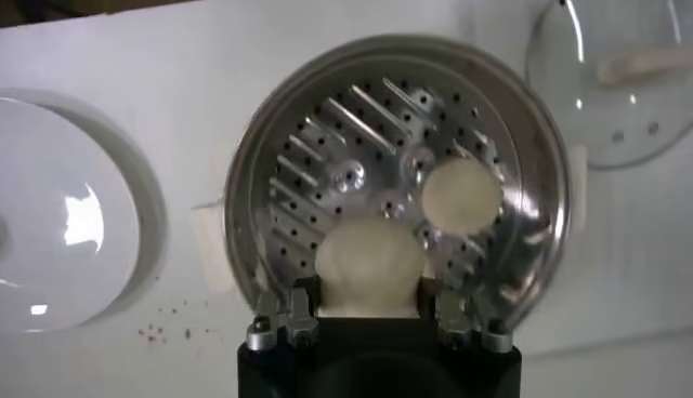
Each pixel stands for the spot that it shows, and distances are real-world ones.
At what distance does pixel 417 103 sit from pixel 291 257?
0.20 m

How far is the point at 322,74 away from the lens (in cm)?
33.0

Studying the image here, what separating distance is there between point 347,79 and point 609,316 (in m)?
0.60

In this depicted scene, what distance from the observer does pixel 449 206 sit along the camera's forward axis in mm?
335

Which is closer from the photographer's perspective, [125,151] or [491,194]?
[491,194]

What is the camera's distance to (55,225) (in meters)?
0.48

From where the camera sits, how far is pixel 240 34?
1.488ft

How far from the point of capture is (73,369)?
1.782 ft

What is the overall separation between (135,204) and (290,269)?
0.24 m

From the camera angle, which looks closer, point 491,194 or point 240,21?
point 491,194

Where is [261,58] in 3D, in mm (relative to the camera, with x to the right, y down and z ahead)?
(-116, -185, 462)

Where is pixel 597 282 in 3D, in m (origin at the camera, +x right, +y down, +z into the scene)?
(0.404, 0.135, 0.576)

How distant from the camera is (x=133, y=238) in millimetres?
478

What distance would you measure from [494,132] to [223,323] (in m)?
0.47

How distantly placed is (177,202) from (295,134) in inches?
9.85

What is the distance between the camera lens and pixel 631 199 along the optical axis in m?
0.55

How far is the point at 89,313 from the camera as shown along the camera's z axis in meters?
0.50

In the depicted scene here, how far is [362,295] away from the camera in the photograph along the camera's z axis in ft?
0.71

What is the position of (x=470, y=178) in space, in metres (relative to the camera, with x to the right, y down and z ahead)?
(0.113, -0.020, 0.333)

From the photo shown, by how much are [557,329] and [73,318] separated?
0.76 metres

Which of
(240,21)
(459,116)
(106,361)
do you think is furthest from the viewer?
(106,361)

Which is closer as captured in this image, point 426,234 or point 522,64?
point 426,234

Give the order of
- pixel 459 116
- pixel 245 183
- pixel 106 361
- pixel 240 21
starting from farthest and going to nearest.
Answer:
pixel 106 361 → pixel 240 21 → pixel 459 116 → pixel 245 183
